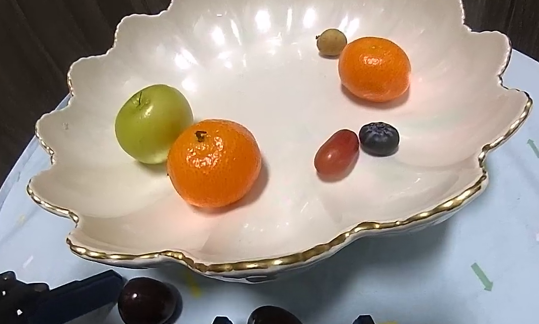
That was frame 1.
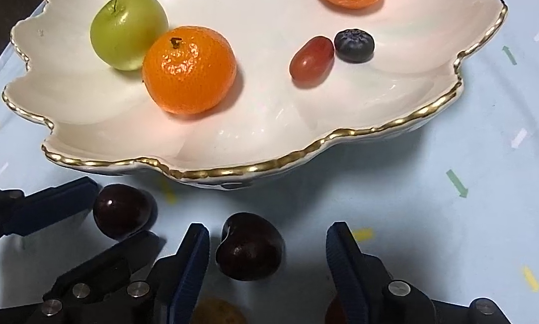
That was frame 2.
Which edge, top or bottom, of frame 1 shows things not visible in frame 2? Top
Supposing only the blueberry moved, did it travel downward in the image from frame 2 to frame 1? Yes
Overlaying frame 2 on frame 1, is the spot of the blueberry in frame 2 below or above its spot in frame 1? Above
